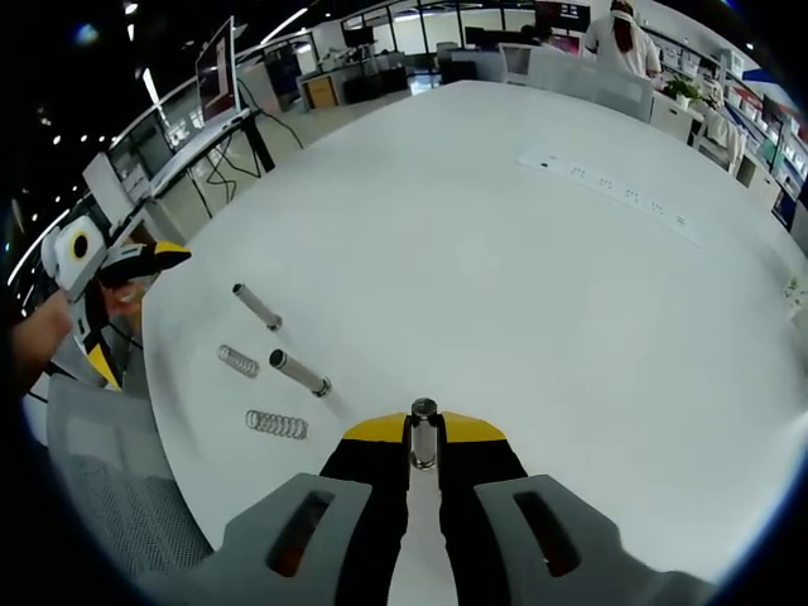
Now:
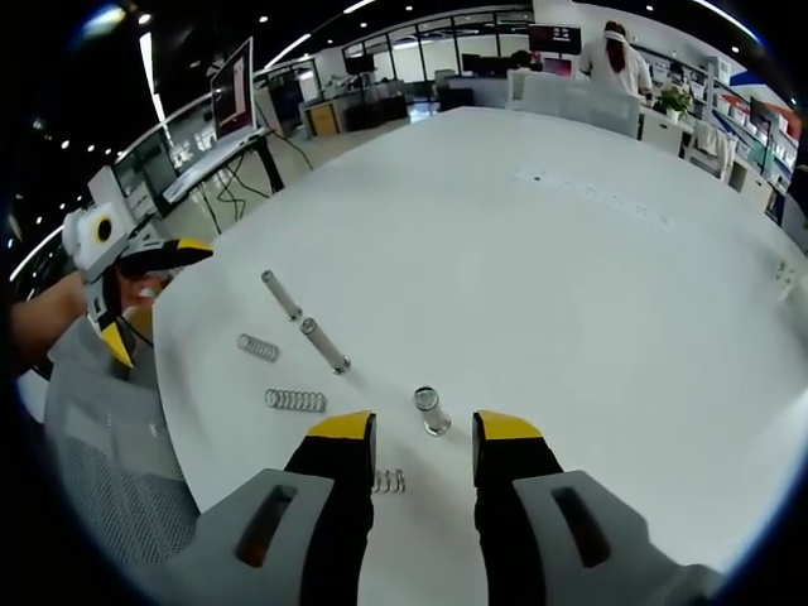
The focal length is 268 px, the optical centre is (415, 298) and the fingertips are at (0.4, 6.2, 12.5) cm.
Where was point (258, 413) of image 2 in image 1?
[241, 433]
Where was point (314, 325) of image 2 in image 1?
[285, 357]
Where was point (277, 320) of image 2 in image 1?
[257, 329]
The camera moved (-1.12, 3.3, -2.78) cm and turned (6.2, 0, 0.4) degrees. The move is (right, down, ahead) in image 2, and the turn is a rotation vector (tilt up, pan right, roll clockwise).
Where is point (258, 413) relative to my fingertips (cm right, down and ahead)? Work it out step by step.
Same point in image 1: (241, 433)
Lens distortion: too large to triangulate
Estimated depth ≈ 18.2 cm
Right of the camera ≈ -13.3 cm
Down from the camera ≈ 9.7 cm
Offset = (right, down, depth) − fingertips = (-13.3, 9.7, 18.2) − (0.4, 6.2, 12.5) = (-13.7, 3.5, 5.7) cm
Between the fingers? no
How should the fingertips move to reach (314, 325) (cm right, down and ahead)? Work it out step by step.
Same point in image 1: (285, 357)
Lens distortion: too large to triangulate
Estimated depth ≈ 16.2 cm
Right of the camera ≈ -6.4 cm
Down from the camera ≈ 1.7 cm
Offset = (right, down, depth) − fingertips = (-6.4, 1.7, 16.2) − (0.4, 6.2, 12.5) = (-6.8, -4.5, 3.7) cm
Between the fingers? no
